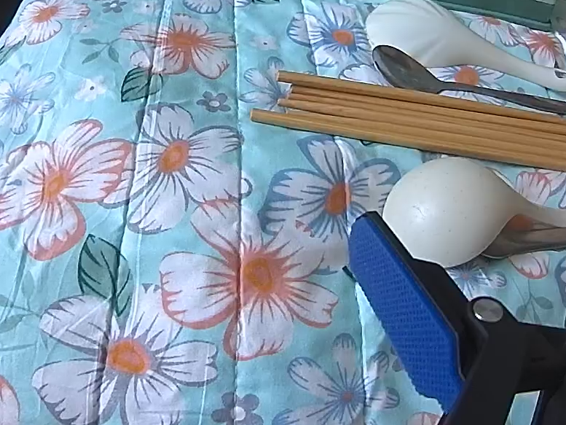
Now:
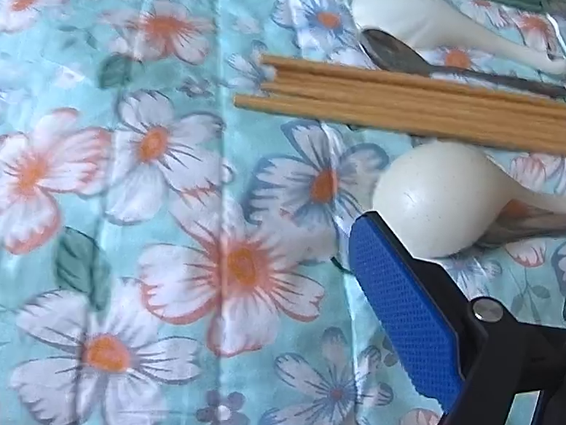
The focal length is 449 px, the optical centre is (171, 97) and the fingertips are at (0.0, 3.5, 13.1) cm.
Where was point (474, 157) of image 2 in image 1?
[482, 172]
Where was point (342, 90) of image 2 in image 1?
[354, 106]
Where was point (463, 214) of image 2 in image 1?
[470, 227]
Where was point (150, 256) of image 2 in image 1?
[171, 263]
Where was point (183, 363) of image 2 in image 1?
[201, 366]
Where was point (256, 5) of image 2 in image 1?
[273, 22]
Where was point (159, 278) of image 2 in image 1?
[179, 284]
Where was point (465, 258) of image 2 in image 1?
[470, 269]
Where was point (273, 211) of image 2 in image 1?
[289, 222]
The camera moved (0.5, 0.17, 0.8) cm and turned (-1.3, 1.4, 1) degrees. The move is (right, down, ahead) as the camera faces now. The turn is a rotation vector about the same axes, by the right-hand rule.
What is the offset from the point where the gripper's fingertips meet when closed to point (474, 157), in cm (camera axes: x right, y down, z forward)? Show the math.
Same point in image 1: (482, 172)
Lens distortion: too large to triangulate
Depth: about 16.7 cm
Right of the camera: about 13.6 cm
Down from the camera: about 2.7 cm
Offset = (right, down, depth) - fingertips = (13.6, 2.7, 16.7) - (0.0, 3.5, 13.1) = (13.6, -0.8, 3.6) cm
Is that point where the fingertips would close? no
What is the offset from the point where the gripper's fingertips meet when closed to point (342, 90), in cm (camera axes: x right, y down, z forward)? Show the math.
Same point in image 1: (354, 106)
Lens distortion: small
Without the rotation = (354, 106) rotated by (1.3, -1.4, -1) degrees = (341, 93)
Shift in y = 93 - 90 = 3 px, too small to triangulate
Depth: about 22.7 cm
Right of the camera: about 9.1 cm
Down from the camera: about -0.3 cm
Offset = (right, down, depth) - fingertips = (9.1, -0.3, 22.7) - (0.0, 3.5, 13.1) = (9.1, -3.8, 9.6) cm
Is that point where the fingertips would close? no
